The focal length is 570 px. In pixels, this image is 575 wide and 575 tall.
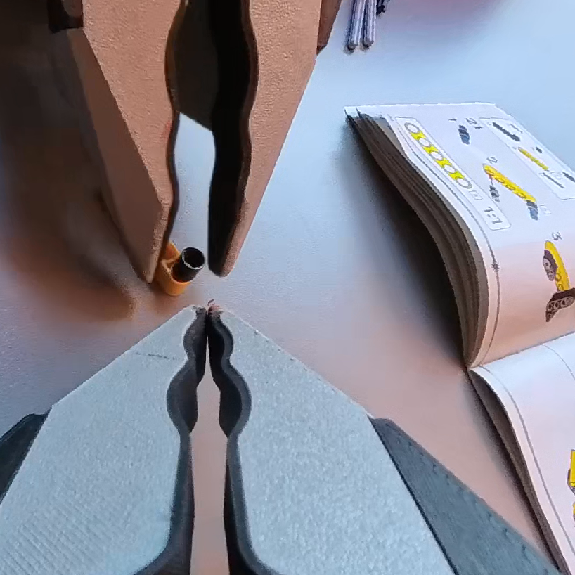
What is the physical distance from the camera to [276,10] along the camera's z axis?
0.502ft

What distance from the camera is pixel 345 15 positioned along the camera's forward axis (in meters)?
0.286

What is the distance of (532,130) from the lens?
1.059ft

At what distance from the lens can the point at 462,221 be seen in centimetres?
21.8

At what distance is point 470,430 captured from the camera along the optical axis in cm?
21.1

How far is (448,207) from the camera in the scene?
22.1 centimetres

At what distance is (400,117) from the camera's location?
0.251 m

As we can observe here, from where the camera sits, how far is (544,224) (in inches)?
9.56
